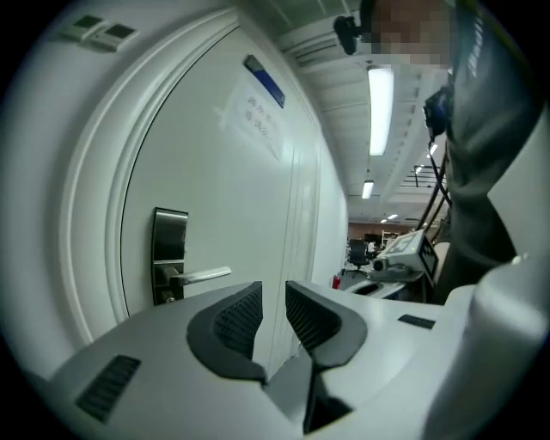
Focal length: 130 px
What depth does the camera see the lock plate at 169,267 at? I need it in cm. Answer in a sentence. In camera coordinates, the lock plate at 169,267 has a depth of 21.4 cm.
Out of the surface at 363,134 and the surface at 280,229, which is closer in? Answer in a sentence. Checking the surface at 363,134 against the surface at 280,229, the one with less depth is the surface at 280,229.
Judging by depth only, is the surface at 317,252 nearer to the viewer than the surface at 259,152? No
Please tell me the depth of the surface at 283,315 as seen from the camera. I need it in cm. Answer in a sentence. The surface at 283,315 has a depth from the camera of 63.7 cm.
Is the surface at 284,145 or is the surface at 386,252 the farther one from the camera? Answer in a sentence. Ranking the surface at 284,145 and the surface at 386,252 by depth, the farther comes out as the surface at 284,145.
